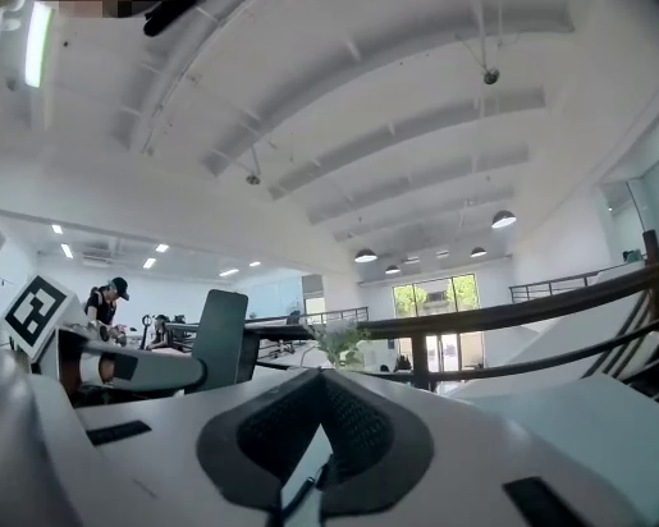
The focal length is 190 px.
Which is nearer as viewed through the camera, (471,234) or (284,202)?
(284,202)

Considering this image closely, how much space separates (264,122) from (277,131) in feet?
0.74

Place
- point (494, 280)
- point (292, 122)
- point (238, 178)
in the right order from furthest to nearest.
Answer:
point (494, 280), point (238, 178), point (292, 122)

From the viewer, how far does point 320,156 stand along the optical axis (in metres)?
3.37

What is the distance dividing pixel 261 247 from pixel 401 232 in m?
4.42

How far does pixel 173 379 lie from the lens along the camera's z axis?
0.11m

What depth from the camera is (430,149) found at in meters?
3.16

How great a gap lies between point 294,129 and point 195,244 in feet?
8.40

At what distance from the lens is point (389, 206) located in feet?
16.29

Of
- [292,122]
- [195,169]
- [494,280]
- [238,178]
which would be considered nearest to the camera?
[292,122]

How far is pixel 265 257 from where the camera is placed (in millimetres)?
4357

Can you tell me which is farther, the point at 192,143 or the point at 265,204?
the point at 265,204

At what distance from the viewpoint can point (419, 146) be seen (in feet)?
10.24

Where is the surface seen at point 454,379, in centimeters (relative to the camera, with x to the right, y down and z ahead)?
(46.9, 42.4, 57.4)

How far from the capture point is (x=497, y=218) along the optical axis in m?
3.05

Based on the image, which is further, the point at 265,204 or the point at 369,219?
the point at 369,219

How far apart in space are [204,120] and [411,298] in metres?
7.46

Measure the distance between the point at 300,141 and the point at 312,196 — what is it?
1694 millimetres

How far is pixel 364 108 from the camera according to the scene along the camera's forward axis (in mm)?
2410

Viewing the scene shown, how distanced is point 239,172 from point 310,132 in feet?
4.83

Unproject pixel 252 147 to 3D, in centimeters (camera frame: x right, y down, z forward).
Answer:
(-115.0, -176.8, 258.9)

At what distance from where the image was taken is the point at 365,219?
5617mm

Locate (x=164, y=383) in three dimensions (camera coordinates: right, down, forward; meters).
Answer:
(-0.129, 0.092, 0.106)
